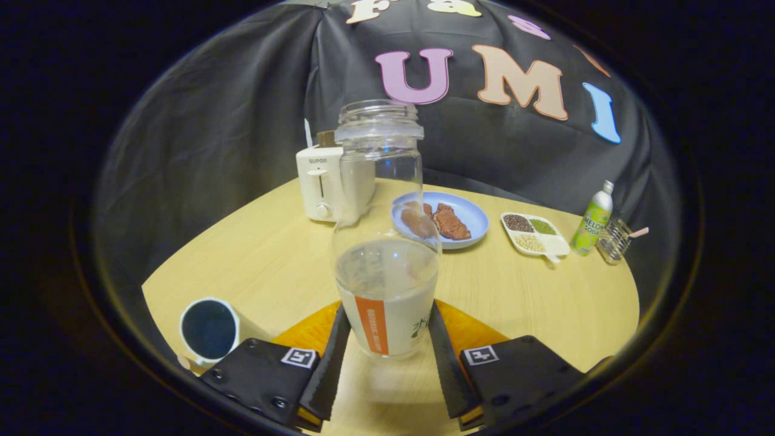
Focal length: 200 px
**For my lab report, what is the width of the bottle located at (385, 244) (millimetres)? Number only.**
51

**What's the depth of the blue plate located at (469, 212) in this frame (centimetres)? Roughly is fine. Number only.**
42

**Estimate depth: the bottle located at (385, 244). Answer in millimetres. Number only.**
86

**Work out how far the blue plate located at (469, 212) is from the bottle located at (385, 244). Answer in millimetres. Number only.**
379

